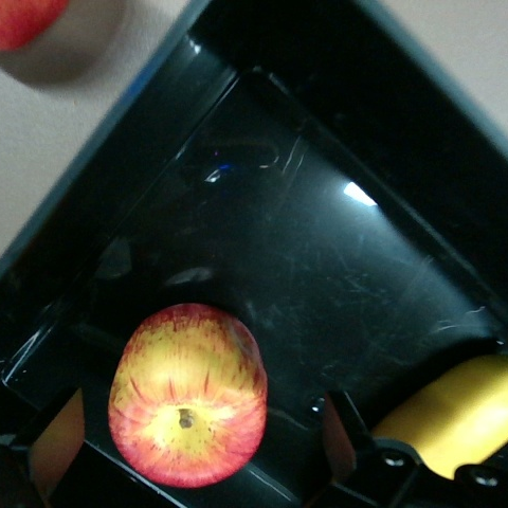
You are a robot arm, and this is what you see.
Looking at this photo, is the banana or the apple located at (188, 394) farther from where the picture was taken?
The banana sits farther back.
Looking at the picture, what's the actual width of the apple located at (188, 394), in centimeters?
The apple located at (188, 394): about 6.4 centimeters.
What distance separates the banana located at (461, 418) from the apple located at (188, 394), in centimeters?
It comes to 13.8 centimeters.
